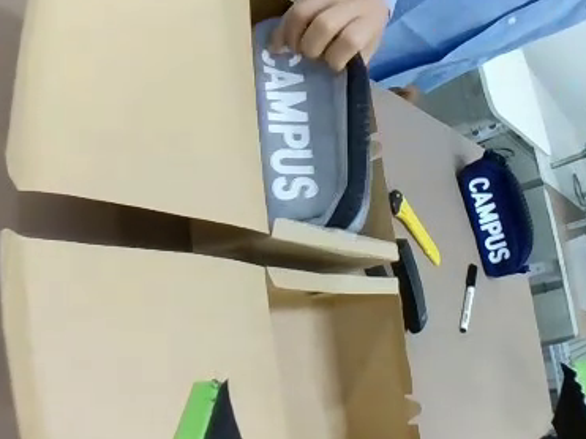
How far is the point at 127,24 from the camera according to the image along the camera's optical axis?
33.7 centimetres

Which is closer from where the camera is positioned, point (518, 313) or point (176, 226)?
point (176, 226)

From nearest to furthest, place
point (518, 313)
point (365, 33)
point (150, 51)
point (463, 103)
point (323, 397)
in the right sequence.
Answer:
1. point (150, 51)
2. point (365, 33)
3. point (323, 397)
4. point (518, 313)
5. point (463, 103)

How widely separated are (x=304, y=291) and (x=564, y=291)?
1.761 m

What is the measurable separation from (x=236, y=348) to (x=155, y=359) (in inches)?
2.65

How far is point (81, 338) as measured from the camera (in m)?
0.247

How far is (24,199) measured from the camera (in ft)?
1.159

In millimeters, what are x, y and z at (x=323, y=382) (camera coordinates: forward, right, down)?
(536, 27, 157)

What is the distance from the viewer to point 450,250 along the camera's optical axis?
2.779ft

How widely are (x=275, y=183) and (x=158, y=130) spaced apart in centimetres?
11.6

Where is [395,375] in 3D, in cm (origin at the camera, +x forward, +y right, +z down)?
(51.5, 9.4, 14.6)

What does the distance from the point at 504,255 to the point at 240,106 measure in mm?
678

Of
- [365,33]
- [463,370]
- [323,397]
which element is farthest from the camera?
[463,370]

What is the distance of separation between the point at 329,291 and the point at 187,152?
0.521 ft

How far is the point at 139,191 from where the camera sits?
0.318 metres

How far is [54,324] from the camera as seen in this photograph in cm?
23.9

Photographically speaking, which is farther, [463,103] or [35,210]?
[463,103]

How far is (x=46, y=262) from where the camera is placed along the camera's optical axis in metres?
0.248

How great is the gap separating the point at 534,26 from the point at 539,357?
0.684m

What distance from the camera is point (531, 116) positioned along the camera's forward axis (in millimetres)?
1601

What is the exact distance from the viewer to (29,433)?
213mm

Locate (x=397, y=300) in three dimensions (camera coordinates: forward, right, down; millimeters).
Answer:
(527, 97, 76)
